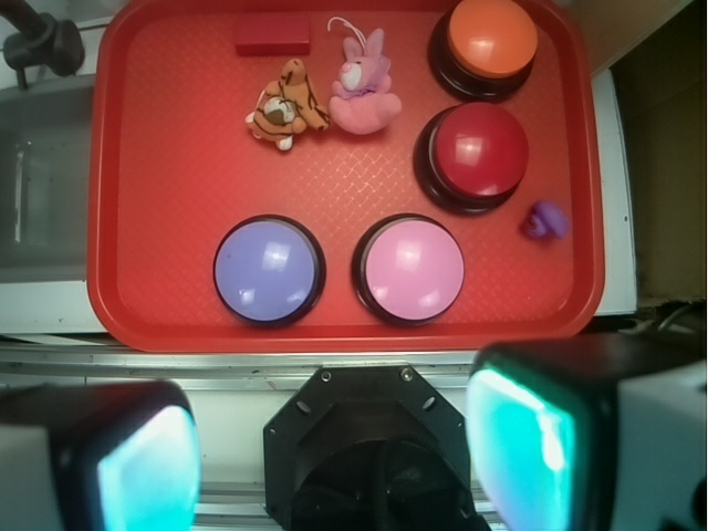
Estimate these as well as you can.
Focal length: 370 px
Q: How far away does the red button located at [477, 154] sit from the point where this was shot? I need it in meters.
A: 0.257 m.
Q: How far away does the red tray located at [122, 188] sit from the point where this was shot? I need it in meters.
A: 0.286 m.
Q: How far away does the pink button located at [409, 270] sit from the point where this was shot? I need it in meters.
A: 0.256 m.
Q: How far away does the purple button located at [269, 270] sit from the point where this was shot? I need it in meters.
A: 0.251 m.
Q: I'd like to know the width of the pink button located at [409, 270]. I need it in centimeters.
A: 7.0 cm.
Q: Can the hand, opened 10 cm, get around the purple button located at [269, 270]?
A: Yes.
